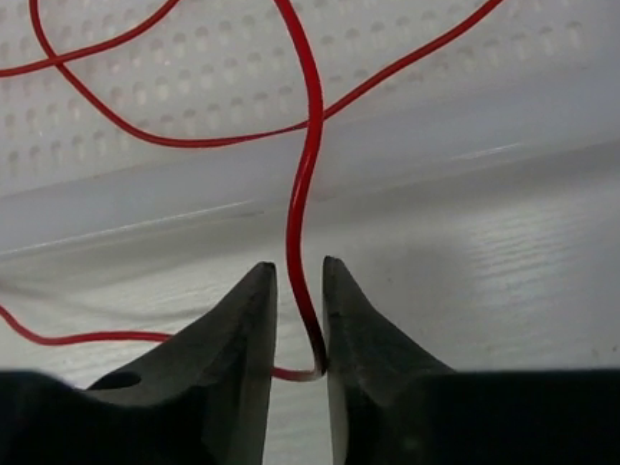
[request] how far away is the point at x=137, y=223 from the camera in this shot
Report lengths in centimeters. Just the number.
[reply] 10.7
[request] What's the depth of the point at x=238, y=360 in this frame, in centimeters? Just the number.
[reply] 8.5
[request] Quick one: the point at x=343, y=234 nearer the lens than the point at x=250, y=398? (Y/N)
[reply] N
[request] How much is the distance from the point at x=500, y=333 to the point at x=238, y=360, in centimeters? Just the number.
[reply] 13.3
[request] Which of these two is further from the camera: the point at x=500, y=333, the point at x=35, y=243?
[reply] point at x=500, y=333
[request] the point at x=543, y=181 further than 8.5 centimeters from cam
(Y/N)
[reply] Y
[request] What distance separates the point at x=343, y=234 from the point at x=137, y=223, in centimeters? Just the number.
[reply] 11.0
